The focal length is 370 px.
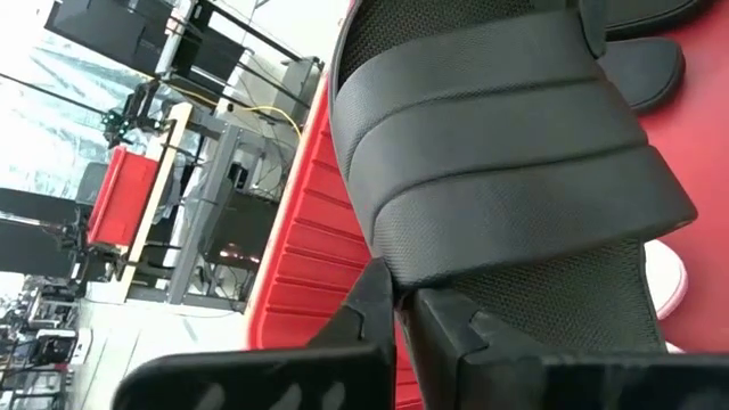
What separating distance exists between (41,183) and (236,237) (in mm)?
2703

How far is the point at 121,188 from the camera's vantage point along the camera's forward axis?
2.07 m

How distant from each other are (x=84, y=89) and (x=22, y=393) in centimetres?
446.0

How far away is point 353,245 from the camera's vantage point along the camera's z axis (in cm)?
43.9

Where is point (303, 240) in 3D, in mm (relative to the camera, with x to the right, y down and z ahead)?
(-68, 34, 390)

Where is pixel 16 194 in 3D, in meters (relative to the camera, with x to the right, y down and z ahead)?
(-3.255, -0.132, 3.383)

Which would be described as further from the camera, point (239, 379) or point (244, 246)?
point (244, 246)

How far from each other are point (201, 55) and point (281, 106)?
651 mm

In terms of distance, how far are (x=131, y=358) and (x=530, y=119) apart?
5.06m

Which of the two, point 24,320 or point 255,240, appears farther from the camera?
point 24,320

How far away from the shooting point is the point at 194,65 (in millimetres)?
2561

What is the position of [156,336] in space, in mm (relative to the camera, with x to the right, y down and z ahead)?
(-2137, 1298, 3702)

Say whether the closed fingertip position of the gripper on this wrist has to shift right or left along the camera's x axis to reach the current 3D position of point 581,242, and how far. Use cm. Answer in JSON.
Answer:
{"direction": "right", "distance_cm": 4.3}

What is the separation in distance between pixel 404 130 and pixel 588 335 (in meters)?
0.07

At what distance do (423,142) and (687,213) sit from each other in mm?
75

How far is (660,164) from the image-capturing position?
0.10 meters

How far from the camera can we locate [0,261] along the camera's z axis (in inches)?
126.51

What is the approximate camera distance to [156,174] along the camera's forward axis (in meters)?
2.14

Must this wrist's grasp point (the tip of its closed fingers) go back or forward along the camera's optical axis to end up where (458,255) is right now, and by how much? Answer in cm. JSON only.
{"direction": "back", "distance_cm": 2.1}

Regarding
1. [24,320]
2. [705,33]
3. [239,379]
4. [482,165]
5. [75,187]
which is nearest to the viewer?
[239,379]

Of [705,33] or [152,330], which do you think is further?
[152,330]

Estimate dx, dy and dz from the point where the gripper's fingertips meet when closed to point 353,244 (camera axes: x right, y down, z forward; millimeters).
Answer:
(-27, 24, 329)

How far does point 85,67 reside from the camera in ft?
9.85

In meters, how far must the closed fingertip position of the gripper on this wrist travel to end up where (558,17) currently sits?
0.09

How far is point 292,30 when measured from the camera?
10.140 feet

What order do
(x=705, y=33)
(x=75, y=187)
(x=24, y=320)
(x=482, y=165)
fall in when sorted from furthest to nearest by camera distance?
(x=24, y=320) > (x=75, y=187) > (x=705, y=33) > (x=482, y=165)

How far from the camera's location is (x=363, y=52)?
11.4cm
